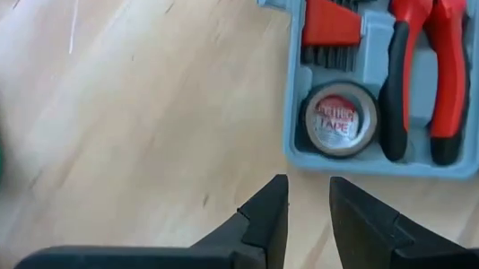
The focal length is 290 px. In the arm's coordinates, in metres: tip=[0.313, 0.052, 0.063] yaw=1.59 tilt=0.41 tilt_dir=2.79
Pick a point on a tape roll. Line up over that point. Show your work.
Tape roll: pixel (338, 121)
Going straight down, the gripper lands at: (281, 174)
Error right in the image ≈ 0.032 m
Error up in the image ≈ 0.031 m
Image right, in the arm's axes = (cos(yaw), sin(yaw)) = (cos(1.59), sin(1.59)) = (-0.019, 1.000)
Image up, in the arm's axes = (-sin(yaw), cos(yaw)) = (-1.000, -0.019)
Move = error right · image right + error up · image up = 0.032 · (-0.019, 1.000) + 0.031 · (-1.000, -0.019) = (-0.032, 0.031) m
New position = tip + move = (0.313, 0.052) + (-0.032, 0.031) = (0.281, 0.083) m
Distance to move = √((-0.032)² + 0.031²) = 0.045 m
Lined up before moving (within 0.02 m)? 0.045 ≥ 0.02, so no
